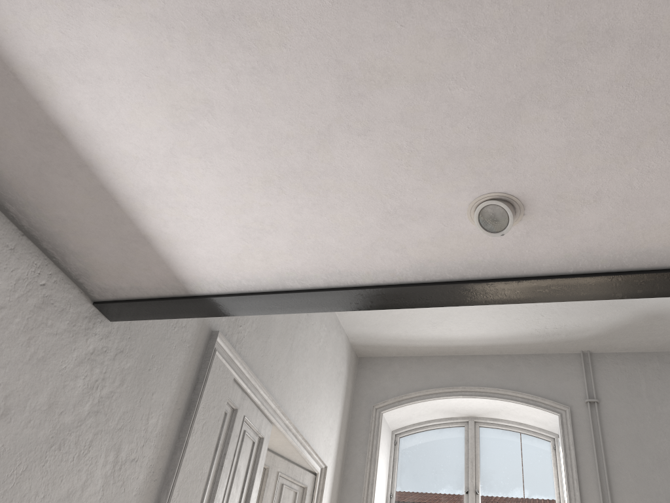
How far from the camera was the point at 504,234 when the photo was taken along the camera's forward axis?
1860mm

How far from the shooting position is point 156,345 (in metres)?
3.15

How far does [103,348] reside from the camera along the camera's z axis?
276 cm

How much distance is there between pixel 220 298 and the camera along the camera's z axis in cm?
251

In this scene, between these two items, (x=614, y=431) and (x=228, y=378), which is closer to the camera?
(x=228, y=378)

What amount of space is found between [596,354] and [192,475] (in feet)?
14.5

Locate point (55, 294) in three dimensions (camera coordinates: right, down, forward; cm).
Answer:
(-121, 16, 251)

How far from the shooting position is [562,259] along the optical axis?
6.62 ft

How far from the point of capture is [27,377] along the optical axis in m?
2.34

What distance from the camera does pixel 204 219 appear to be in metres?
2.13

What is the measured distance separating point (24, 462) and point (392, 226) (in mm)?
1721

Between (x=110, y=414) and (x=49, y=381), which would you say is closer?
(x=49, y=381)

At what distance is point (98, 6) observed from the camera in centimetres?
151

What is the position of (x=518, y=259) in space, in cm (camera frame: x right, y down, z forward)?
(65, 1, 205)

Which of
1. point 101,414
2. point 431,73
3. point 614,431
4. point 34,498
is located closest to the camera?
point 431,73

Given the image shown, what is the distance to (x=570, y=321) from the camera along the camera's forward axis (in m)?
5.67

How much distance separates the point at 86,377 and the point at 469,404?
453 centimetres

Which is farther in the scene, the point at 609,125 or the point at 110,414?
the point at 110,414

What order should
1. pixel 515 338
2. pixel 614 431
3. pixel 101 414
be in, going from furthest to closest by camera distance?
pixel 515 338 > pixel 614 431 > pixel 101 414

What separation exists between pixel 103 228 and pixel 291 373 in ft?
9.55

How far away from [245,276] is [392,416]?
446 cm

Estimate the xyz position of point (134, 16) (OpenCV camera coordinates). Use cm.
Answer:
(-52, -63, 152)

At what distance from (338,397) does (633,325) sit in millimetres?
2977
